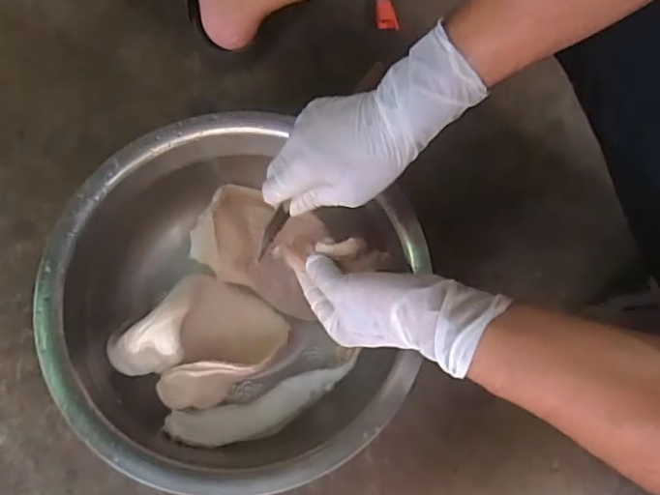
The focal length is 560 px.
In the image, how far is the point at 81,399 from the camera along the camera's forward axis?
452mm

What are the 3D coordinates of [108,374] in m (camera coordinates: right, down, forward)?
(-0.201, 0.116, 0.509)

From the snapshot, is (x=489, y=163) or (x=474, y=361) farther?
(x=489, y=163)

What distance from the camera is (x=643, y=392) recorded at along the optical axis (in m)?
0.294

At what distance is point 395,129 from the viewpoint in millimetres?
399

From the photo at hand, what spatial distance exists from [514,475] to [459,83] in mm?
377

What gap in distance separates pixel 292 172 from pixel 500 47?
166 mm

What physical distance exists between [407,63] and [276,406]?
1.046 feet

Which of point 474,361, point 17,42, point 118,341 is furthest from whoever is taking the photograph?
point 17,42

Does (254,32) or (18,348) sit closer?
(18,348)

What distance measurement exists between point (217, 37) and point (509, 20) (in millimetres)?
401

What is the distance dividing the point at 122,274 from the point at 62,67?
31.3cm

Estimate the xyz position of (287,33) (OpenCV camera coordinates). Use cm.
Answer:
(-5.3, -27.0, 70.6)

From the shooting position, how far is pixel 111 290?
54.6 centimetres

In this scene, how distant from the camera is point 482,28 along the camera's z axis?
0.357 meters

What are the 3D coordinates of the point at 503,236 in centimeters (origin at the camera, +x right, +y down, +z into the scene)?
(19.2, -1.2, 61.7)

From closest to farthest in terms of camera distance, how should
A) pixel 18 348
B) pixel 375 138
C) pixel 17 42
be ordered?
pixel 375 138 < pixel 18 348 < pixel 17 42

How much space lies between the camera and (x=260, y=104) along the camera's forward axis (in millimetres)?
679

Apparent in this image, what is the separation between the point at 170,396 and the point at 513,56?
1.291 feet

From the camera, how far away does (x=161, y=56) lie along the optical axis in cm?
69.6

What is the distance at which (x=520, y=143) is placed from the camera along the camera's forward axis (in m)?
0.665

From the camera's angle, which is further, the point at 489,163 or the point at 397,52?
the point at 397,52

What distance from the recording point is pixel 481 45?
14.22 inches
